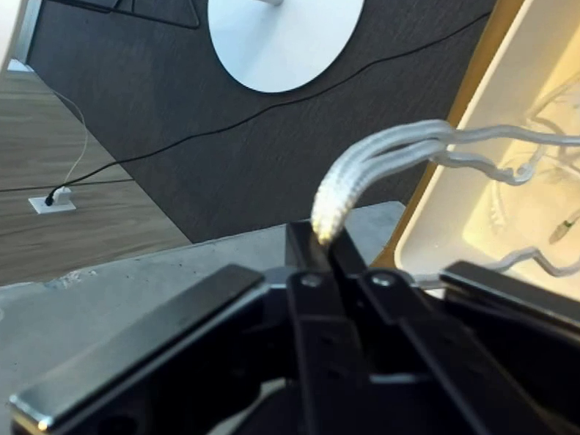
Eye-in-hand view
<question>So how far away from us is pixel x=301, y=163 in this picture, in metres? Tell me briefly.</question>
<answer>1.78 meters from the camera.</answer>
<question>Relative to the camera, is pixel x=144, y=295 nearer than the bin at x=524, y=48?</question>
<answer>no</answer>
<question>What is the distance between the camera and pixel x=22, y=241, in metres? Answer in a sentence.</question>
<answer>Pixel x=22, y=241 sits about 1.65 meters away.</answer>
<question>Could you tell me how far apart the bin at x=524, y=48 and pixel x=240, y=187 really are, in metres? Tell me briefly.</question>
<answer>Best guess: 1.46 meters.</answer>
<question>Pixel x=121, y=317 — depth, in metres? Answer in a sentence.</question>
<answer>The depth is 0.70 meters.</answer>
